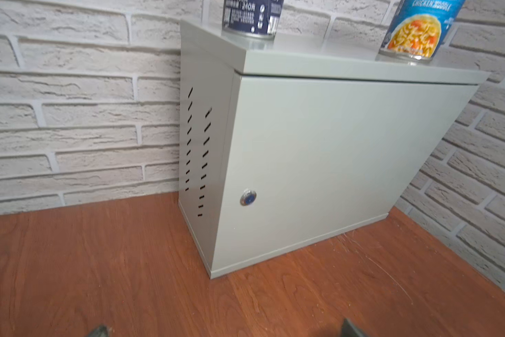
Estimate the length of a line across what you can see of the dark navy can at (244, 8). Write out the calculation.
Real span ≈ 7.0 cm
Opposite edges: (224, 7), (281, 12)
Apparent span = √((281 - 224)² + (12 - 7)²) = 57 px
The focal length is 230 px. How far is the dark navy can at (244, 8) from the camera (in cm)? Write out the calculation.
Depth = focal length · real span / apparent span = 230 · 7.0 / 57 = 28.2 cm
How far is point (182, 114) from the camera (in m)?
0.438
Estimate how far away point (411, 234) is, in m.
0.615
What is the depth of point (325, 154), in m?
0.365
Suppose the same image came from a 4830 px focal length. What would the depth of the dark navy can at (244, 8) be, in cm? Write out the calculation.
Depth = focal length · real span / apparent span = 4830 · 7.0 / 57 = 593.2 cm
